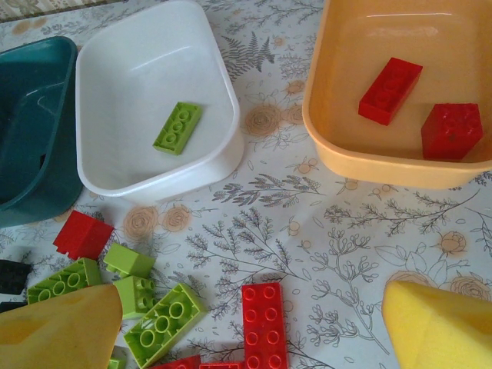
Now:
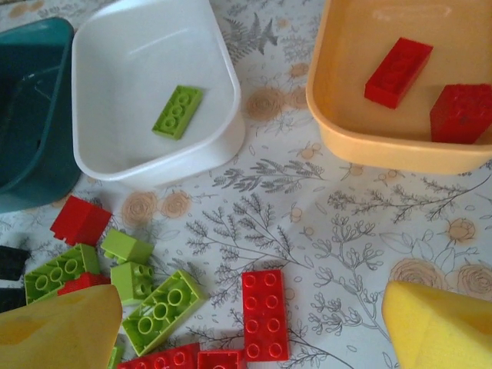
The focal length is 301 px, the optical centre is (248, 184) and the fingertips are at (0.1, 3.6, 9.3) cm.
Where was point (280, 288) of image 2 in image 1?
[279, 301]
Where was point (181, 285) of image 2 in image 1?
[182, 298]
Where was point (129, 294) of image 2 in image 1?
[131, 307]
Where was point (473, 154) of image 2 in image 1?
[462, 172]
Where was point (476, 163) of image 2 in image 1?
[465, 178]
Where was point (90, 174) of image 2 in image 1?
[93, 189]
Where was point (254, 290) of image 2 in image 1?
[254, 303]
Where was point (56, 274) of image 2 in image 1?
[59, 288]
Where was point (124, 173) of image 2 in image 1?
[126, 189]
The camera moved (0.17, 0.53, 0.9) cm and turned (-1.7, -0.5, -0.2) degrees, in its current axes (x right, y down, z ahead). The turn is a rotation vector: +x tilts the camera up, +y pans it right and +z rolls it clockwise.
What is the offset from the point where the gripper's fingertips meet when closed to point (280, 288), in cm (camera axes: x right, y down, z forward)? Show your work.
Same point in image 1: (279, 301)
Lens distortion: small
Without the rotation = (279, 301) rotated by (1.7, 0.5, 0.2) degrees = (281, 291)
Parallax in y = 291 - 288 = 3 px, too small to triangulate
Estimated depth ≈ 22.7 cm
Right of the camera = (x - centre x) * depth / focal length = (280 - 248) * 22.7 / 301 = 2.4 cm
Down from the camera = (y - centre y) * depth / focal length = (288 - 184) * 22.7 / 301 = 7.8 cm
Offset = (right, down, depth) - fingertips = (2.4, 7.8, 22.7) - (0.1, 3.6, 9.3) = (2.3, 4.2, 13.4) cm
Between the fingers? no
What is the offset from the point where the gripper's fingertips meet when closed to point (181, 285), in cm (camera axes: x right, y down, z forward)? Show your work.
Same point in image 1: (182, 298)
Lens distortion: small
Without the rotation = (182, 298) rotated by (1.7, 0.5, 0.2) degrees = (185, 287)
Parallax in x = 185 - 181 = 4 px, too small to triangulate
Estimated depth ≈ 25.4 cm
Right of the camera = (x - centre x) * depth / focal length = (181 - 248) * 25.4 / 301 = -5.7 cm
Down from the camera = (y - centre y) * depth / focal length = (285 - 184) * 25.4 / 301 = 8.5 cm
Offset = (right, down, depth) - fingertips = (-5.7, 8.5, 25.4) - (0.1, 3.6, 9.3) = (-5.8, 4.9, 16.1) cm
Between the fingers? no
